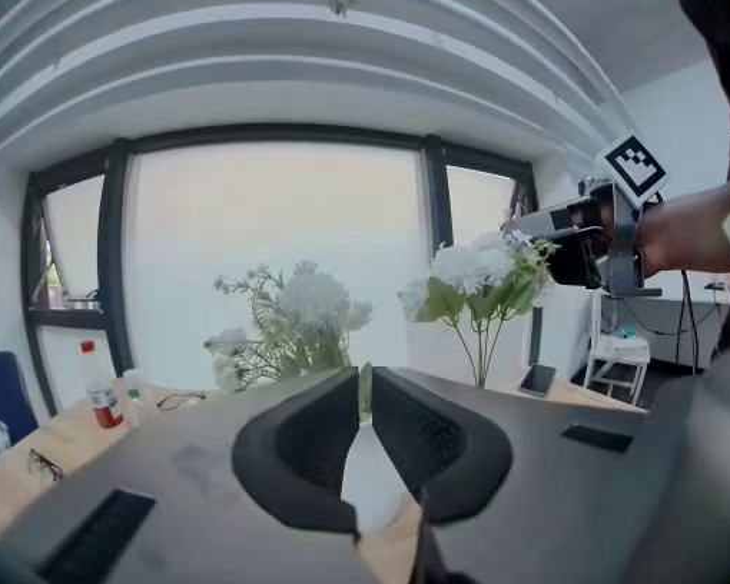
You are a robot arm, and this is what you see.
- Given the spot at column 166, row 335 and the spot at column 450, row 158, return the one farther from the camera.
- I think the spot at column 450, row 158.
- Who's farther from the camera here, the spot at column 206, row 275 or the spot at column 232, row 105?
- The spot at column 206, row 275 is further away.
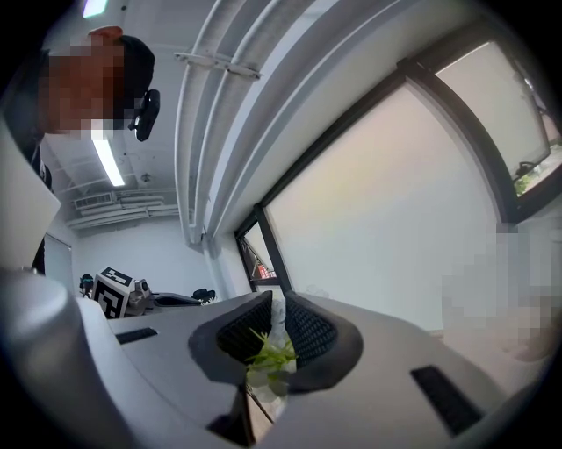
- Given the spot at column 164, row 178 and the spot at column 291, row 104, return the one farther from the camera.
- I think the spot at column 164, row 178.
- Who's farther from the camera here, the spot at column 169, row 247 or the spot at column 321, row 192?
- The spot at column 169, row 247 is further away.
